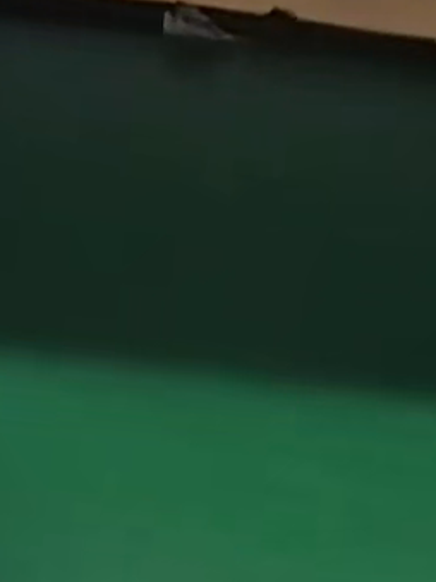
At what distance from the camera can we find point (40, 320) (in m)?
0.573

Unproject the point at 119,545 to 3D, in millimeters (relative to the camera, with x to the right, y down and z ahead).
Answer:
(-37, 94, 375)

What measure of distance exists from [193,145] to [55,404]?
0.270m

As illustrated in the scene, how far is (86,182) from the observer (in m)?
0.577

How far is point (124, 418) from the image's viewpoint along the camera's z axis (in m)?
0.383

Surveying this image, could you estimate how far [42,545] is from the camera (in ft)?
1.191

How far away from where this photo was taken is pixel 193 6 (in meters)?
0.422

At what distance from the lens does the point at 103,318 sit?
1.938 feet

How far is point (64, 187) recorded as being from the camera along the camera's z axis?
0.572 meters

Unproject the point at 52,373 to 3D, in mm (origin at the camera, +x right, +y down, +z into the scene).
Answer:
(-62, 31, 374)

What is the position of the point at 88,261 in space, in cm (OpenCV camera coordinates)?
(-7.5, -1.7, 58.4)

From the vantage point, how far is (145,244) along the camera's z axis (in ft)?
1.962

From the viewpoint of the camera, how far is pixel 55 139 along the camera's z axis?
0.563 m
